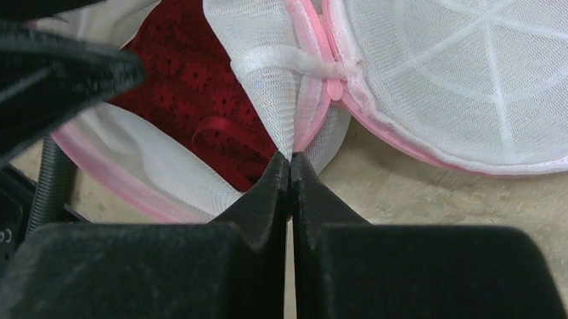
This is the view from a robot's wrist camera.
Query: Cropping away the half of the image without the part of the bag seen at x=465, y=39, which half would be kept, left or right?
Result: Right
Query: Which gripper side, left or right, should face away from the lid seen at x=486, y=4 for a sideways push, as the camera sees it?
Result: Left
Query: Which direction, left or right, would the lid seen at x=486, y=4 travel in this view if relocated to the gripper's other side?
Result: Left
